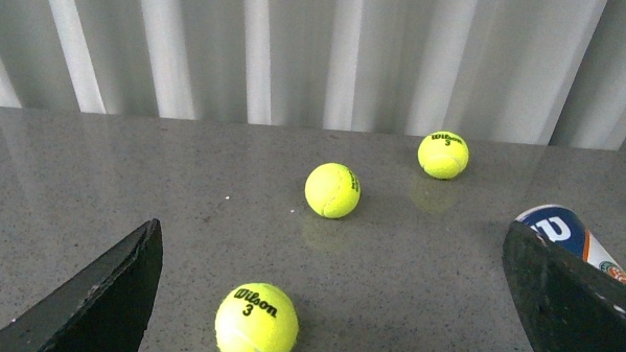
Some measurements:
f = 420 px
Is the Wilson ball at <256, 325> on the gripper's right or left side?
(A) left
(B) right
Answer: A
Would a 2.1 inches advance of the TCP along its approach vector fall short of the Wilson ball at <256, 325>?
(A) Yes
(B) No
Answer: A
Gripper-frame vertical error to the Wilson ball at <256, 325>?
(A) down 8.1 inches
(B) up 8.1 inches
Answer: A
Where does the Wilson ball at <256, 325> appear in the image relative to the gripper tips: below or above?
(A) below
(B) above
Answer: A
